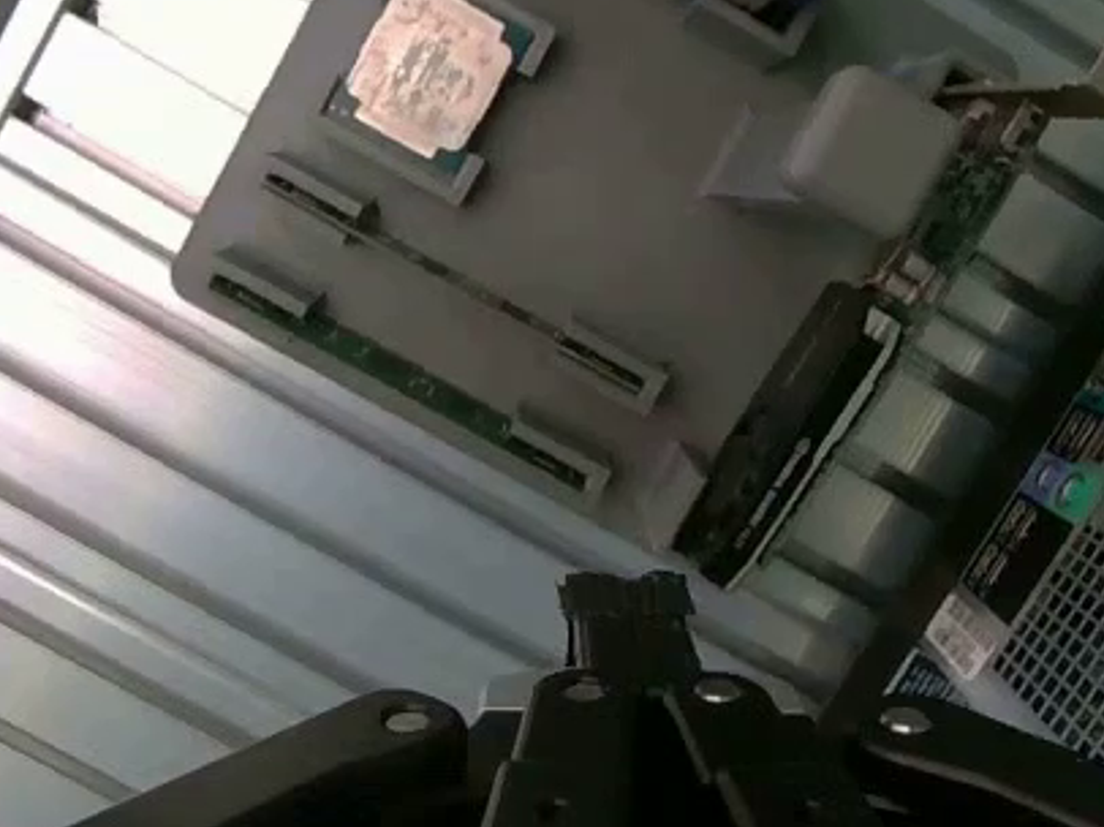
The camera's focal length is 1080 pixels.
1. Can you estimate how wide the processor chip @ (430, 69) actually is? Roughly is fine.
4 cm.
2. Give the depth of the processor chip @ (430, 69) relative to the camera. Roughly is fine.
34 cm.
